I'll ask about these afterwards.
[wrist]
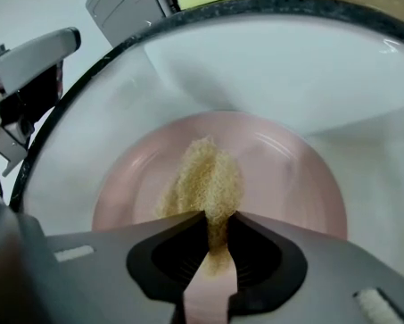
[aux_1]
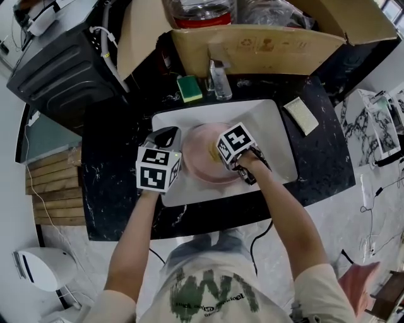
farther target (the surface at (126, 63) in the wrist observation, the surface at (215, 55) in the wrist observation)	the surface at (126, 63) in the wrist observation
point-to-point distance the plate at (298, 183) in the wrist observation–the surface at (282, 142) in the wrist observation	5.3 cm
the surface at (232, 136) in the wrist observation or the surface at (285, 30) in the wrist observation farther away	the surface at (232, 136) in the wrist observation
